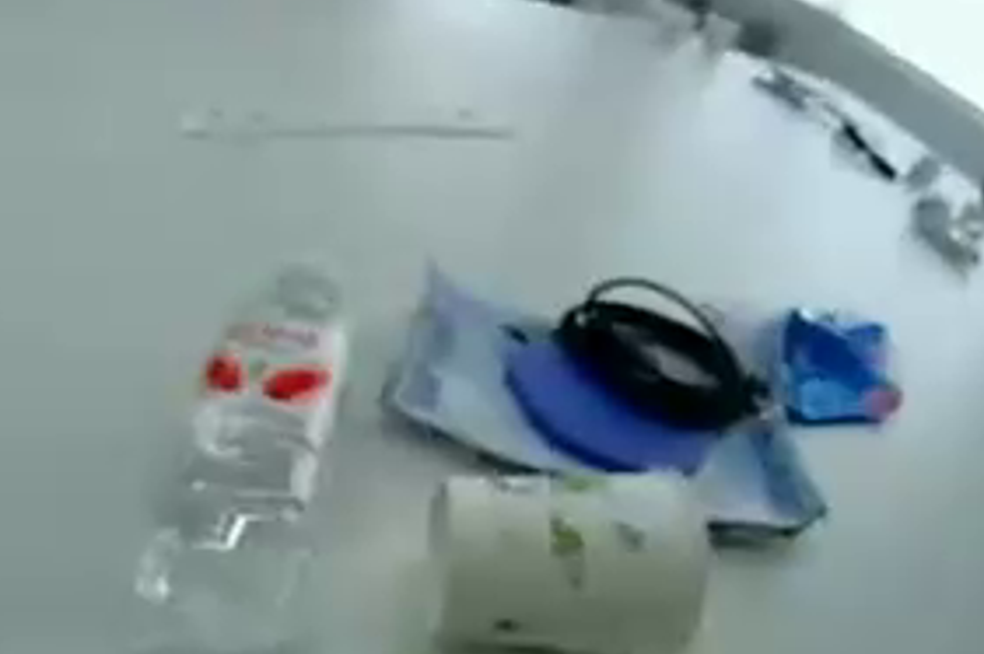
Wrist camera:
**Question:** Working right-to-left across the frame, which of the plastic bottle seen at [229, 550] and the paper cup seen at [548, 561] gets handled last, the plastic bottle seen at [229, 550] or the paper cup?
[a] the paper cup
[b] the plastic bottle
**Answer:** b

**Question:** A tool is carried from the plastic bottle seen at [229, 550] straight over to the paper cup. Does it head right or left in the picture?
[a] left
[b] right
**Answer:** b

